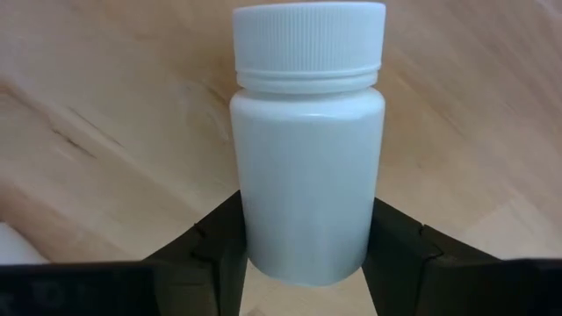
Between the point at <501, 37> and the point at <465, 188>, the one lying at greater depth is the point at <465, 188>.
The camera sees the point at <181, 194> at a depth of 12 centimetres.
Looking through the camera, the point at <534, 148> is about 10 centimetres away.
